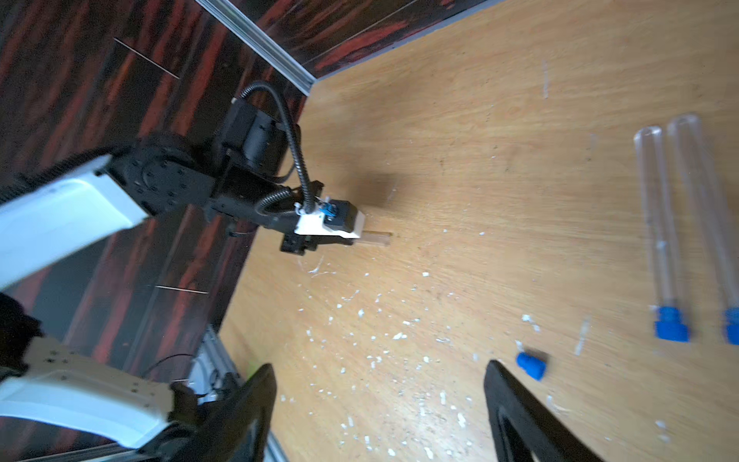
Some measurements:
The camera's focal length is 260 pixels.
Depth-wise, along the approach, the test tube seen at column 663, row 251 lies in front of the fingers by 11 cm.
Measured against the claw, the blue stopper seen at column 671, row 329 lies right.
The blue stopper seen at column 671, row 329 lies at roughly 18 cm from the camera.
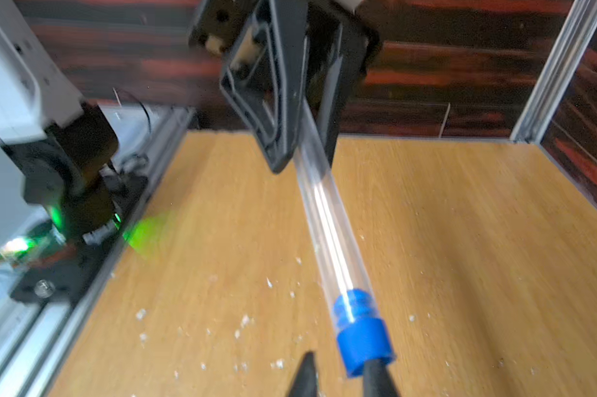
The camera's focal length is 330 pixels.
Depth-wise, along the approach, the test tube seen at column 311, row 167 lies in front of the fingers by 7 cm.
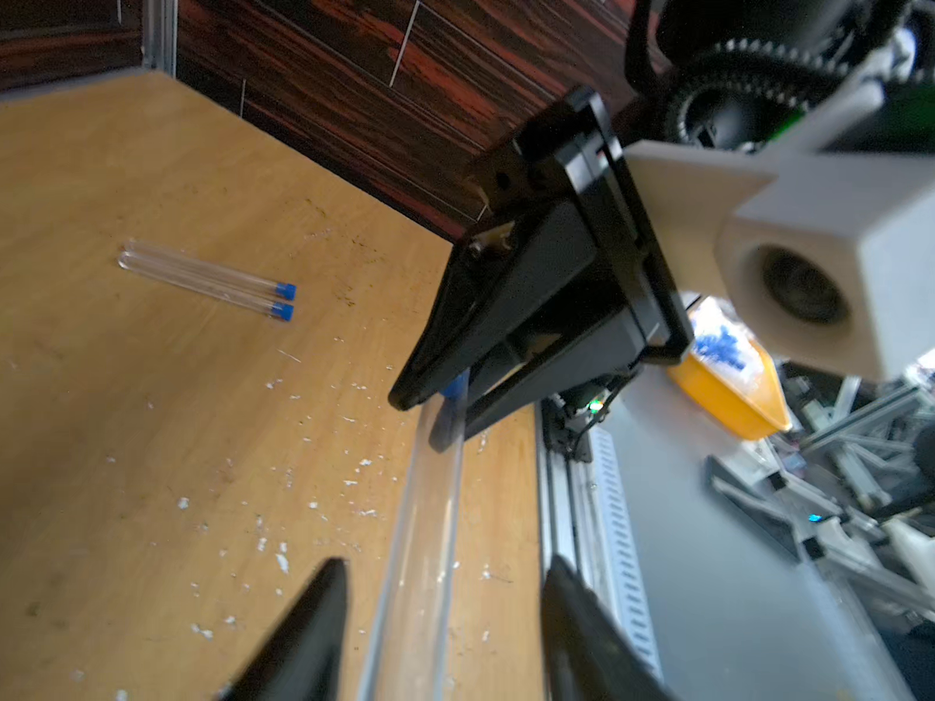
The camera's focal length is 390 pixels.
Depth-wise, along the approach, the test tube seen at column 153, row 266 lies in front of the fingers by 33 cm.
